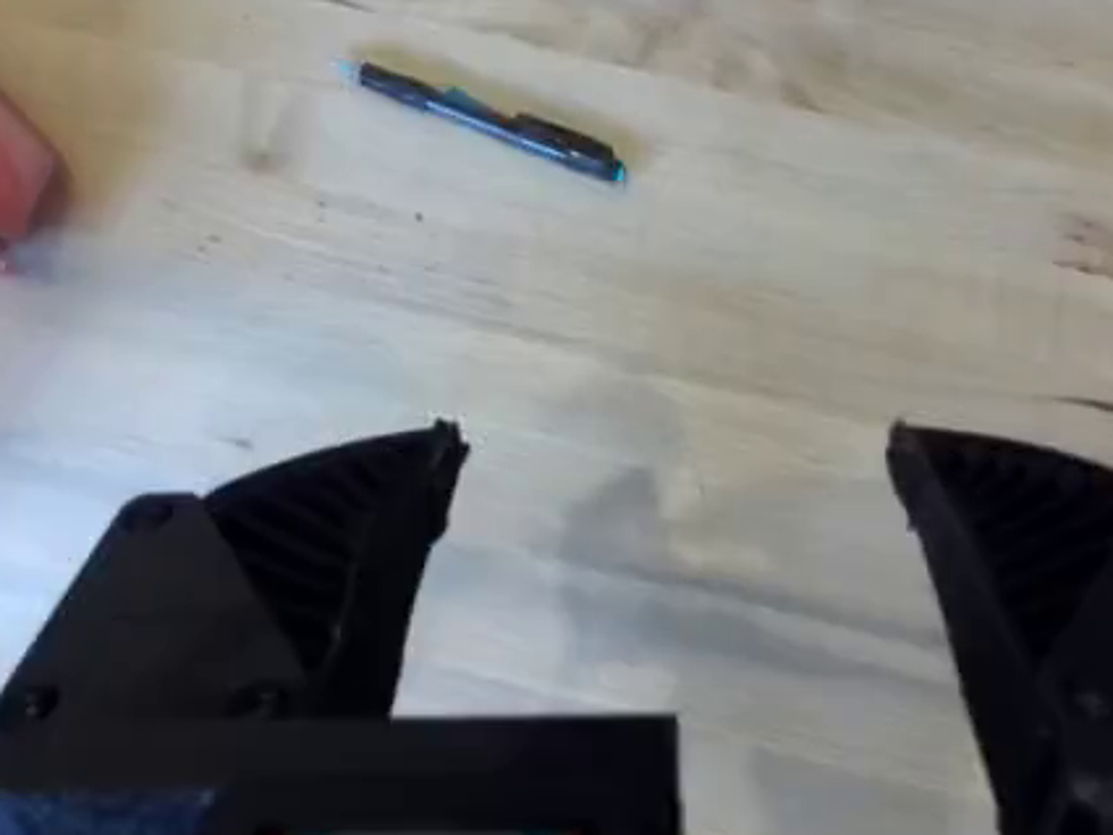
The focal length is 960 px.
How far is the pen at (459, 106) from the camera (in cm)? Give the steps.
Actual size ~ 13.1 cm
Edge pixels: (358, 67), (624, 170)
Apparent size = sqrt((624 - 358)**2 + (170 - 67)**2) = 285 px
Depth = focal length * actual size / apparent size = 960 * 13.1 / 285 = 44.1 cm
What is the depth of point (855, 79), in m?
0.45
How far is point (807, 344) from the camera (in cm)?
43.4
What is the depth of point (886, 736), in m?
0.41
